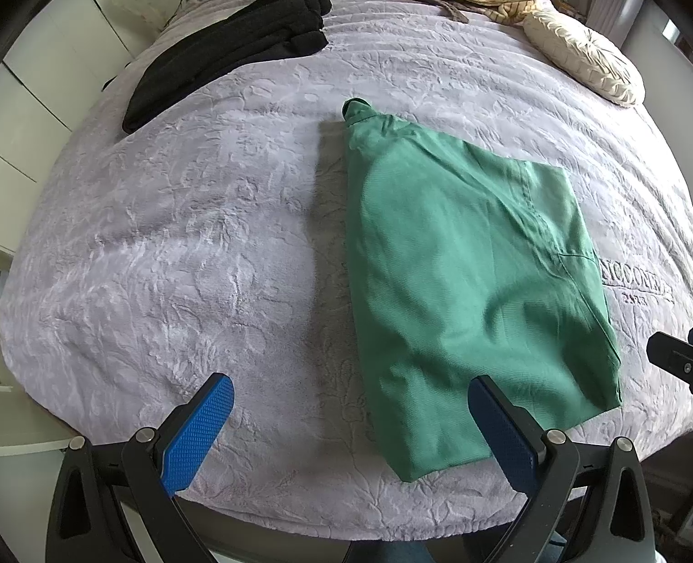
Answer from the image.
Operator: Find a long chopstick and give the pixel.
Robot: I can't spot any long chopstick.
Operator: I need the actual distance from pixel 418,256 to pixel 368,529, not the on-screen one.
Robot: Around 10.3 inches.
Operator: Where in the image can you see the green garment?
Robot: 474,275
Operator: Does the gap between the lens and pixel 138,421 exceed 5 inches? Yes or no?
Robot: Yes.
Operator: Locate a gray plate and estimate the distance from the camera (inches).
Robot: I don't see the gray plate anywhere in the frame.
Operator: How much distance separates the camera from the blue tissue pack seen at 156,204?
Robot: I don't see any blue tissue pack in this image.
